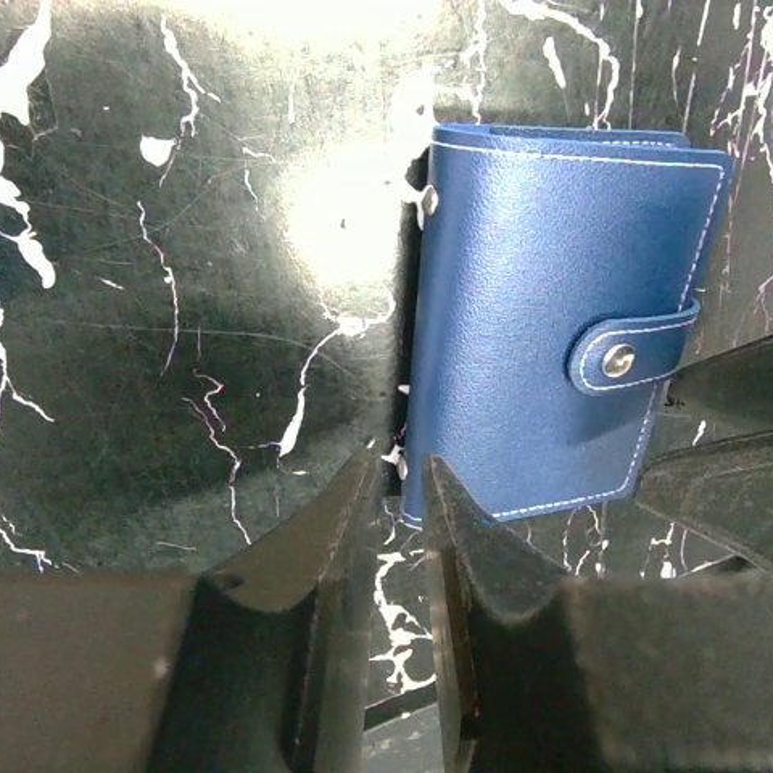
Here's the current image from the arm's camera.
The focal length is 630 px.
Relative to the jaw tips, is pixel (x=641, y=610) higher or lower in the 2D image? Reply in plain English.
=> In the 2D image, pixel (x=641, y=610) appears lower than the jaw tips.
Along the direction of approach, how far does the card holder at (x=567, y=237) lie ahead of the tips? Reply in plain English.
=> The gripper's remaining advance to be level with the card holder at (x=567, y=237) is 0.038 meters.
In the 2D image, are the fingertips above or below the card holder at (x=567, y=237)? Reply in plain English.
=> In the 2D image, the fingertips are below the card holder at (x=567, y=237).
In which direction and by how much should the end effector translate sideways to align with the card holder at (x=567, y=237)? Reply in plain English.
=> The lateral offset of the card holder at (x=567, y=237) from the gripper fingertips is 0.039 meters to the right.
